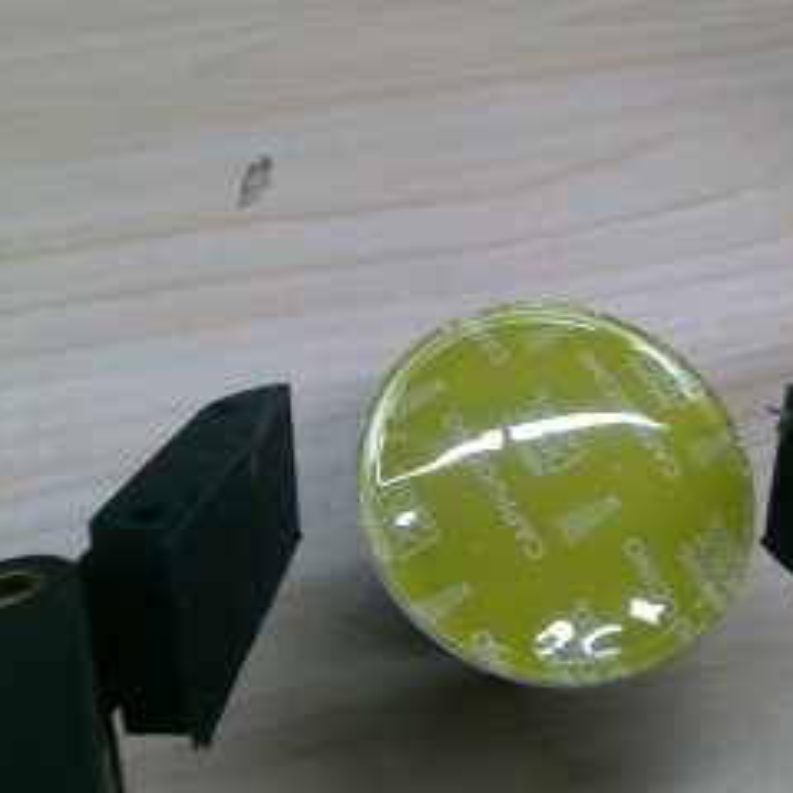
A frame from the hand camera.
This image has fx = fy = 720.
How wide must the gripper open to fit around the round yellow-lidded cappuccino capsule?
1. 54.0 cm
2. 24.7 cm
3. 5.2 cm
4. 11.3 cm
3
